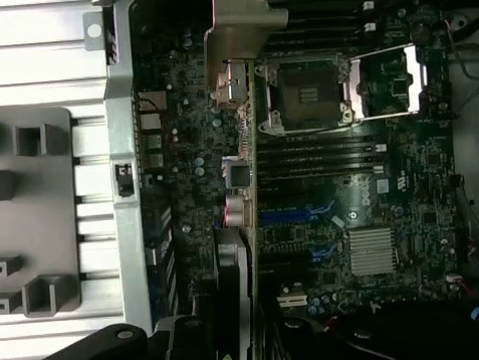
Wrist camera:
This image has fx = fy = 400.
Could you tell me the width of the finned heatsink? Approximately 4.3 cm.
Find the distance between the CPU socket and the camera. About 38.5 cm.
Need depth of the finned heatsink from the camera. The finned heatsink sits about 38.7 cm away.
